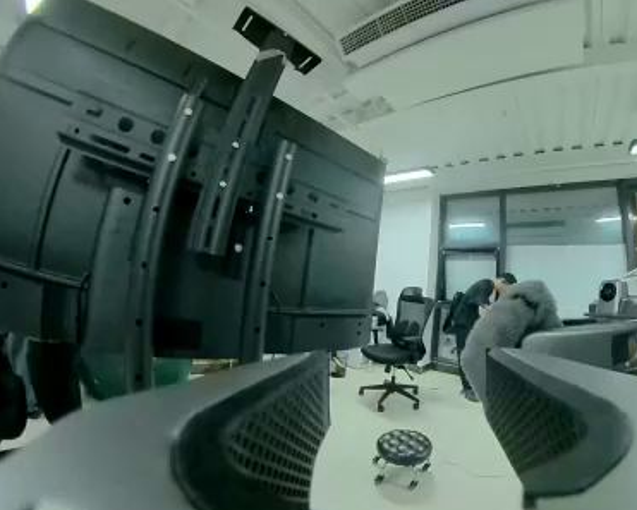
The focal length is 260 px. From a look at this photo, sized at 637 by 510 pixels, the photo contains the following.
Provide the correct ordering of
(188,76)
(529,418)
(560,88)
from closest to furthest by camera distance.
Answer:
(529,418), (188,76), (560,88)

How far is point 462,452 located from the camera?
4.843 ft

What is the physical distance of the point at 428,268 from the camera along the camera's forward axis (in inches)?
141.23

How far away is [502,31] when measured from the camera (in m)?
0.862

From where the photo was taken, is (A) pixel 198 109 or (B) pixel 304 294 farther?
(B) pixel 304 294

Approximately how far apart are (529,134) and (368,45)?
2.171m

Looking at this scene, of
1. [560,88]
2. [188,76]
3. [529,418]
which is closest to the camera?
[529,418]

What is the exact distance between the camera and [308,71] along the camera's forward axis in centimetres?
72.4

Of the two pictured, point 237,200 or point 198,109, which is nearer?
point 198,109

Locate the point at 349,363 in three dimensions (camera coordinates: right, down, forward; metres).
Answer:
(0.363, 1.485, 3.486)

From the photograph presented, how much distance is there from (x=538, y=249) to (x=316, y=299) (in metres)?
3.397

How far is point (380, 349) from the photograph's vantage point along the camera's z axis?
256.8 centimetres

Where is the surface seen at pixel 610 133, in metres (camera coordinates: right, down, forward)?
(2.990, -1.297, 1.407)

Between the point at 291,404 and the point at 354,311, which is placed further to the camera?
the point at 354,311

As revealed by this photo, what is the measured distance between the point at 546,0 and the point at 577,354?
1.670m

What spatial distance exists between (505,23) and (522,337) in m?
1.653

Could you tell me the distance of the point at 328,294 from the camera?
80.4 centimetres

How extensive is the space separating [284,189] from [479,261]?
349.8 cm

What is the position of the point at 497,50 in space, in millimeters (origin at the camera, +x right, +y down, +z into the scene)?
(960, -1226, 999)

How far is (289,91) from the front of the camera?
2233 mm

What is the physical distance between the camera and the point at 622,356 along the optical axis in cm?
8.9

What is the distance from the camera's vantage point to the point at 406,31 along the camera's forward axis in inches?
44.35

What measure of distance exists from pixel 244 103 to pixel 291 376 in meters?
0.630
